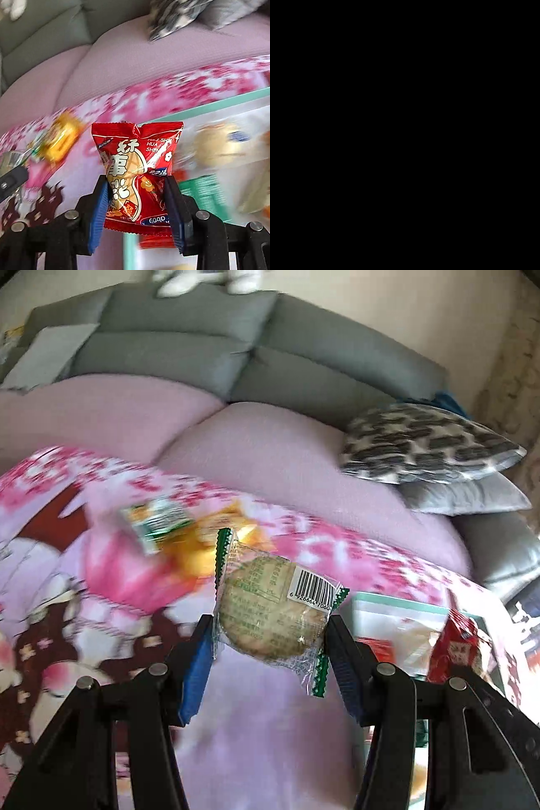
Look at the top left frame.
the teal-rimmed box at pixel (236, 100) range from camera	21.8 cm
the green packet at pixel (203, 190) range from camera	16.1 cm
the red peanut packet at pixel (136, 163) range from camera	10.9 cm
